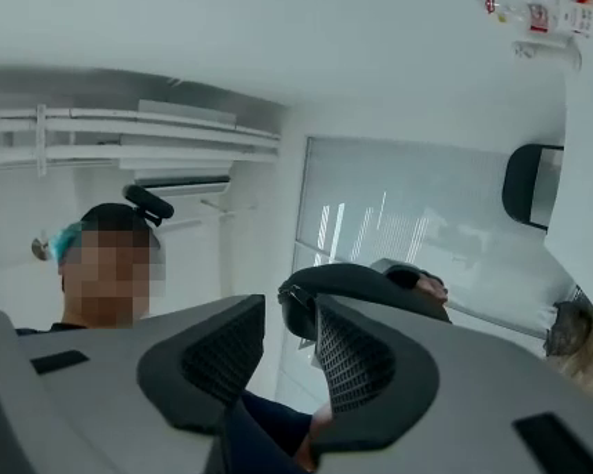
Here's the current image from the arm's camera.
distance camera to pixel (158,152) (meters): 1.32
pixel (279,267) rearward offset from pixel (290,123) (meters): 0.64
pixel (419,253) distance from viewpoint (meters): 1.48
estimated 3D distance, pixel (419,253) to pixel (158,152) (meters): 2.13
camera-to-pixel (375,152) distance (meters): 1.49
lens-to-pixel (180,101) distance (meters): 1.50
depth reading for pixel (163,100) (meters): 1.39
